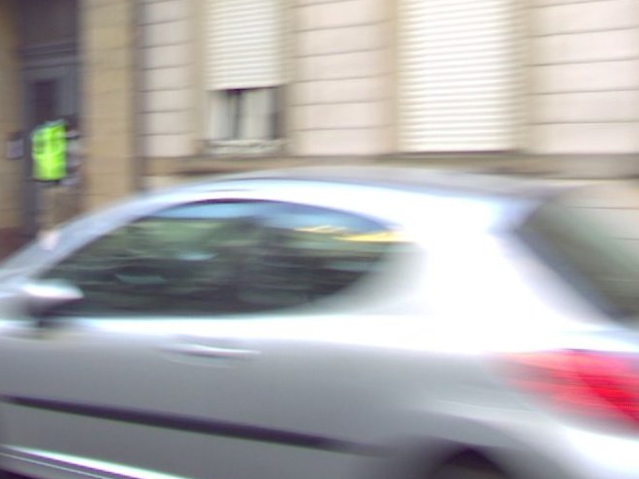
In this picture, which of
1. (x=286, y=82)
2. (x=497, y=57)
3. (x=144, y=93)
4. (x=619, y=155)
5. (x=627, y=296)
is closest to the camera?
(x=627, y=296)

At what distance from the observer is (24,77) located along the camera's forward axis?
11329mm

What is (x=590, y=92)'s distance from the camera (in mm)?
7717

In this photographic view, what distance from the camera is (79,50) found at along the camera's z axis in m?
10.8

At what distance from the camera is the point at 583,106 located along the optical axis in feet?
25.4

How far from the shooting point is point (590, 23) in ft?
25.2

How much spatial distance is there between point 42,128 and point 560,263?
30.8ft

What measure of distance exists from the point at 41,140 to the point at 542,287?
30.6ft

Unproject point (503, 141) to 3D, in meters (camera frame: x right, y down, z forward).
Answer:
(1.41, -0.77, 8.24)

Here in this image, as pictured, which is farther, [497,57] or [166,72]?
[166,72]

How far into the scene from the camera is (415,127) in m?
8.56

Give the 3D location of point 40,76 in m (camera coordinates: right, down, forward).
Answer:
(-3.31, -1.88, 11.22)

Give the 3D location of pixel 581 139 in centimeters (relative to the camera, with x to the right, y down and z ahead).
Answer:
(187, -74, 775)

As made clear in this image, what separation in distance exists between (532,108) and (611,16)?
0.83m

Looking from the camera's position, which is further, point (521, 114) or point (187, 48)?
point (187, 48)

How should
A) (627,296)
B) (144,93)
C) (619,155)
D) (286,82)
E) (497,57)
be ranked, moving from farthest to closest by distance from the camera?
(144,93)
(286,82)
(497,57)
(619,155)
(627,296)

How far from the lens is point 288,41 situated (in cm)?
888

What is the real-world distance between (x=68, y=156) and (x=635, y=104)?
5512 millimetres

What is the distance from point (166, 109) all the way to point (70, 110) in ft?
6.36

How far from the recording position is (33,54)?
11.1 metres

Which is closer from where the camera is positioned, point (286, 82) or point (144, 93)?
point (286, 82)

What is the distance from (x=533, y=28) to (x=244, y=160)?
294cm

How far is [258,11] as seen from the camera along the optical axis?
9.22 metres
